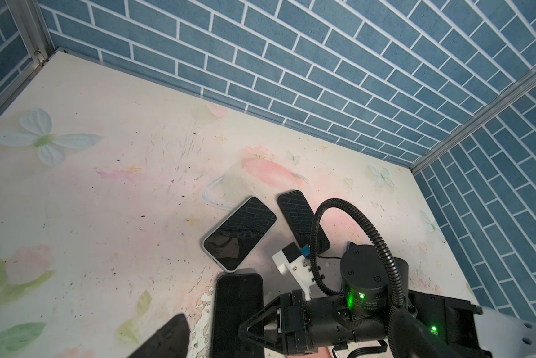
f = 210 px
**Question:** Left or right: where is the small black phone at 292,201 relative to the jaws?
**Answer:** Right

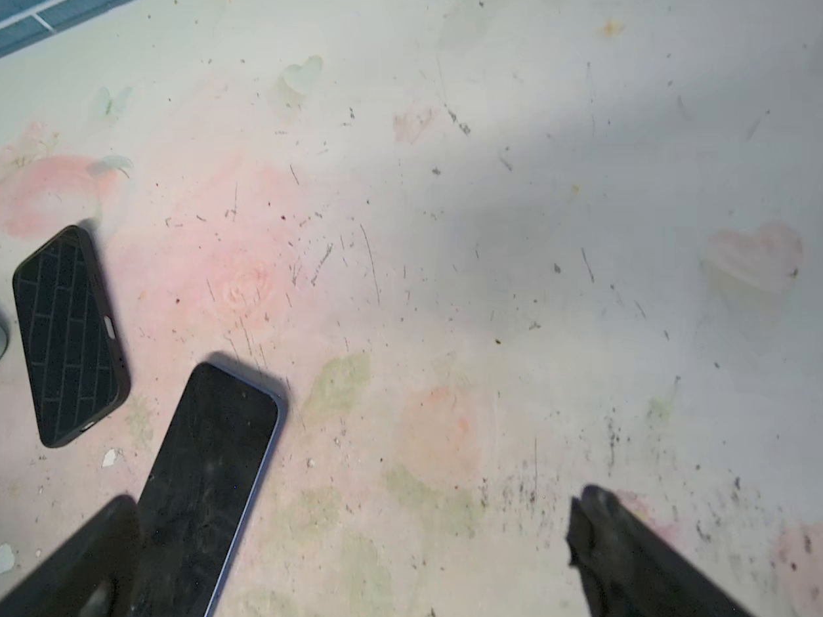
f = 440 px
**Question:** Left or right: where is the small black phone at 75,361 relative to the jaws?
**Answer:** Left

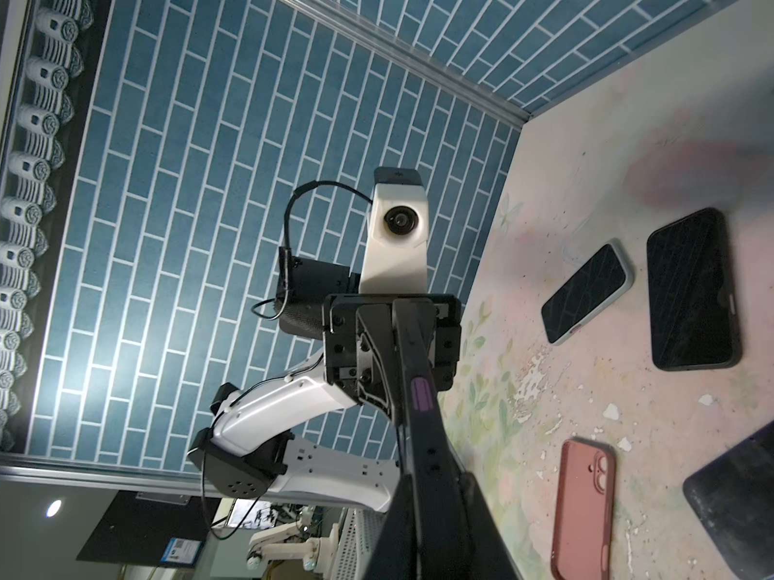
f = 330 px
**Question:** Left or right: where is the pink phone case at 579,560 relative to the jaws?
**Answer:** Right

